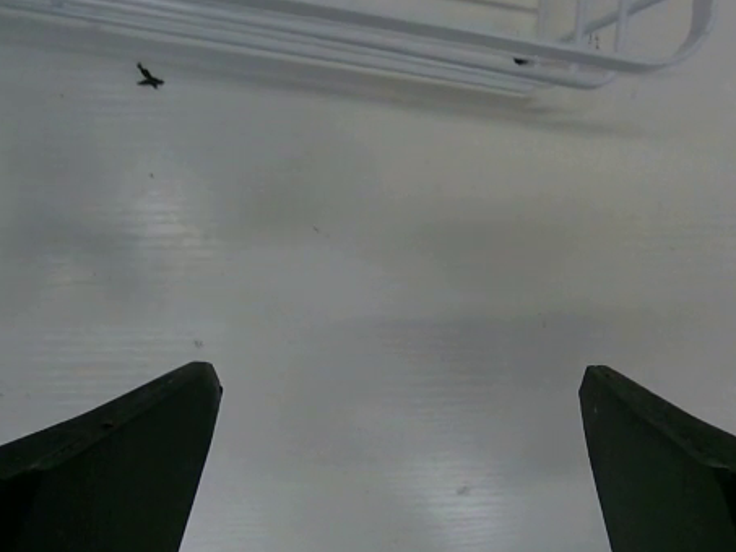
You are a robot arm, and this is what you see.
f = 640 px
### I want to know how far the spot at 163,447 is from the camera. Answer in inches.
5.0 in from the camera.

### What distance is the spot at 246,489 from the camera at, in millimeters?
Looks like 288 mm.

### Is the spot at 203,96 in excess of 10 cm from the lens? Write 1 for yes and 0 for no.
1

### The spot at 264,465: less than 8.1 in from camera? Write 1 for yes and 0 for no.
0

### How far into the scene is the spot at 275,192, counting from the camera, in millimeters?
It's 285 mm away.

